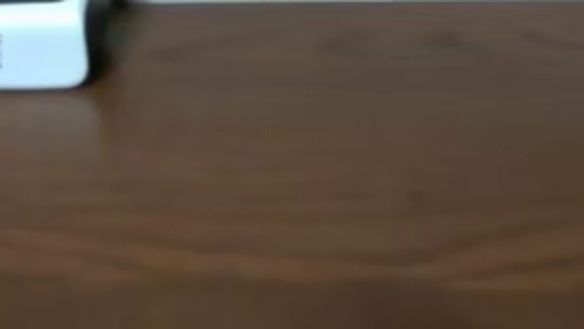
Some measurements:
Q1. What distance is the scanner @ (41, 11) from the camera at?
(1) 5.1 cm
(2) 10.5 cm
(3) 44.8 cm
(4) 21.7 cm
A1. 3

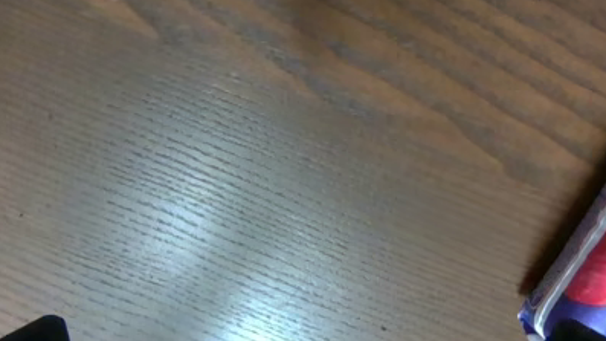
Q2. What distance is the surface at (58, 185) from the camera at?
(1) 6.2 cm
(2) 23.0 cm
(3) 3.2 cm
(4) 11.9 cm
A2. 2

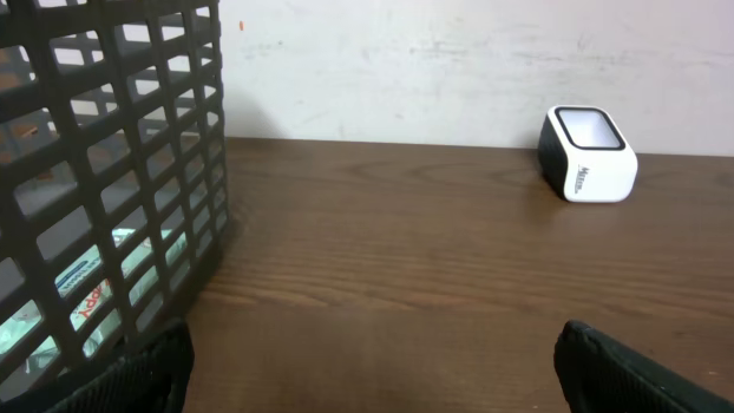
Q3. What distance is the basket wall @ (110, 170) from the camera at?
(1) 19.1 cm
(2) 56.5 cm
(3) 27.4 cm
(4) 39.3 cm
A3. 1

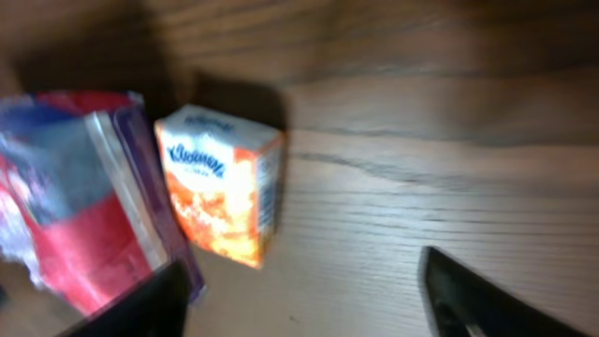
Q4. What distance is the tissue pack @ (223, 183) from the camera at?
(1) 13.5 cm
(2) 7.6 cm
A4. 1

